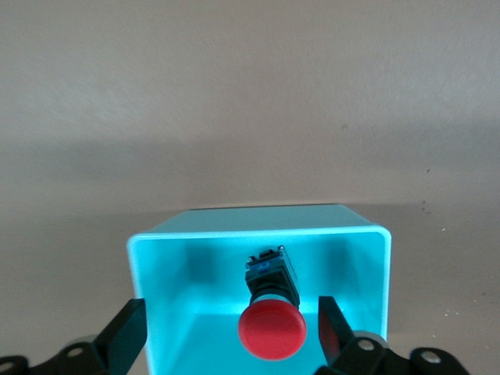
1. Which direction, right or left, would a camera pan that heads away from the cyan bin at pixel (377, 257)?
left
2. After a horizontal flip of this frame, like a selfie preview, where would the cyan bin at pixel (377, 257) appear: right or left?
left
